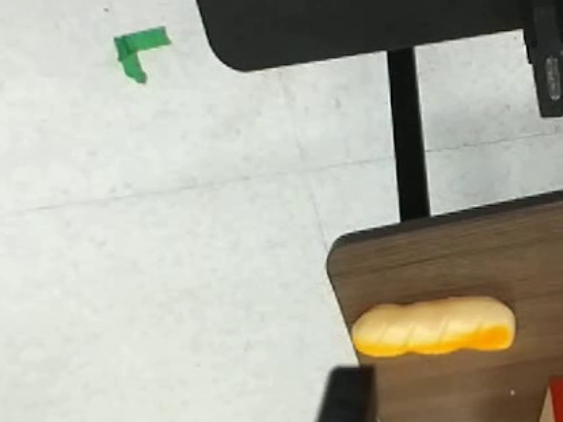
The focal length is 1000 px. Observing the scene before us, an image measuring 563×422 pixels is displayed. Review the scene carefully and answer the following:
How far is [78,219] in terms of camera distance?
153.0cm

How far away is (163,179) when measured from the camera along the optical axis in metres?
1.474

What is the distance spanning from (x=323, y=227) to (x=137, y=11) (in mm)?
376

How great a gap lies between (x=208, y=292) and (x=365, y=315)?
0.937 metres

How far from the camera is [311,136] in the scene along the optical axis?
1394mm

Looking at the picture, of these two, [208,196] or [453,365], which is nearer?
[453,365]

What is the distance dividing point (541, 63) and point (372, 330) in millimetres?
232

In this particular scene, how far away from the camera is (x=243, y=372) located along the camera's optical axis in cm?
160.5

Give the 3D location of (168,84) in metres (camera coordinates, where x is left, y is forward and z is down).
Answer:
(0.143, 1.402, -0.166)

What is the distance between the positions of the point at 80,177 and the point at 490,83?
0.599m

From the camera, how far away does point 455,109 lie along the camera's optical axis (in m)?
1.300

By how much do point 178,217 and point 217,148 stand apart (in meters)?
0.130

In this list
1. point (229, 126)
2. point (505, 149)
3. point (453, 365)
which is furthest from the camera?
point (229, 126)

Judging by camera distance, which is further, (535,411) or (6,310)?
(6,310)

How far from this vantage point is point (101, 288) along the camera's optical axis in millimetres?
1583

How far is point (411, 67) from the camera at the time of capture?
44.87 inches

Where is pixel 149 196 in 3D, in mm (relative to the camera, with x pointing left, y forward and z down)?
(181, 1490, -19)

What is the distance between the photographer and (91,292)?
1.588m

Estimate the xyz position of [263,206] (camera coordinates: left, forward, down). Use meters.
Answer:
(0.022, 1.460, -0.005)

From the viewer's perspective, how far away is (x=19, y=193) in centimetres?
152.9

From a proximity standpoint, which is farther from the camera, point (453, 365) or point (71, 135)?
point (71, 135)

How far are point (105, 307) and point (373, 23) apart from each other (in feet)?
3.855

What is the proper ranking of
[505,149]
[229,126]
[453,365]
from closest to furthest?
[453,365] → [505,149] → [229,126]
